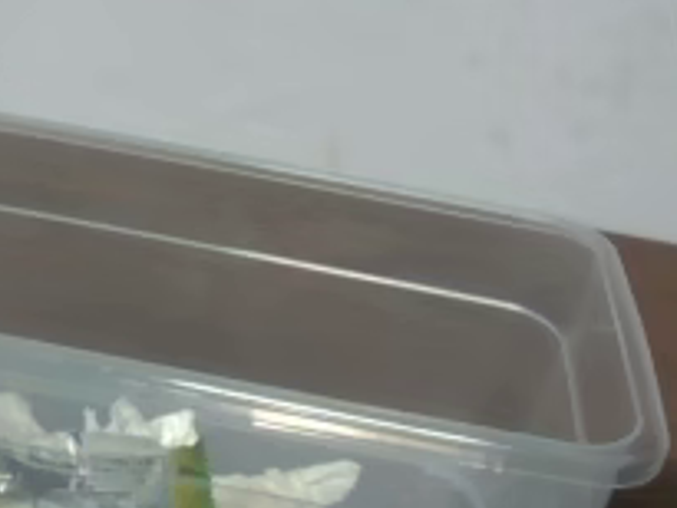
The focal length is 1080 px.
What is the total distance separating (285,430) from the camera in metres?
0.251

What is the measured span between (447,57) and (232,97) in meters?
0.120

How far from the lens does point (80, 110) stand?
0.622 m

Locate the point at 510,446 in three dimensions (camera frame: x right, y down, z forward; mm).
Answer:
(39, 45, 248)

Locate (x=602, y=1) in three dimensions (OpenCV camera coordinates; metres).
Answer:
(0.133, -0.128, 0.573)

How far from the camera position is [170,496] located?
26.7cm

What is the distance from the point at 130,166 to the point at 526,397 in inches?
6.09

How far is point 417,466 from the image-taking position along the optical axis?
0.256 meters

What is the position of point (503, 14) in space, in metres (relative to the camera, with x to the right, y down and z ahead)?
(0.084, -0.123, 0.579)

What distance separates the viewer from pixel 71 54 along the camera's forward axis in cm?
60.9

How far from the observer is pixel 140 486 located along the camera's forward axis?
0.266 meters

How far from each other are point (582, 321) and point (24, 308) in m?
0.194

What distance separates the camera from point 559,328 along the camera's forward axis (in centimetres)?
35.3

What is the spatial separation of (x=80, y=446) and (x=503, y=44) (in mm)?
392

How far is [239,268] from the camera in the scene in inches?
14.52

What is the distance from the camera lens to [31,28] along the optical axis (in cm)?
60.4

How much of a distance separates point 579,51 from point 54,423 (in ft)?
1.341
